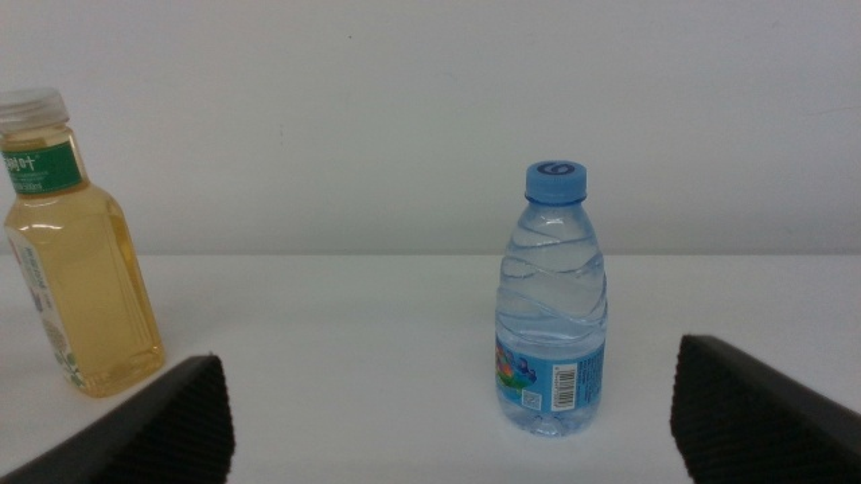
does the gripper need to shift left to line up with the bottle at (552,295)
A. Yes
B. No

B

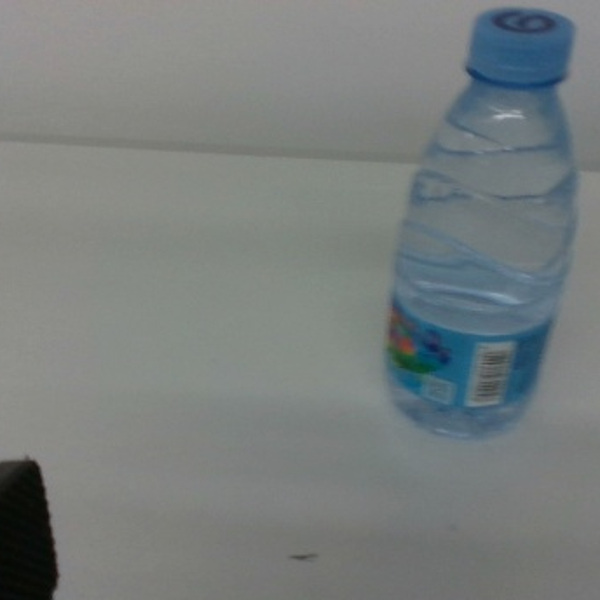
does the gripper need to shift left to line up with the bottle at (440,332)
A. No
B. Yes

A

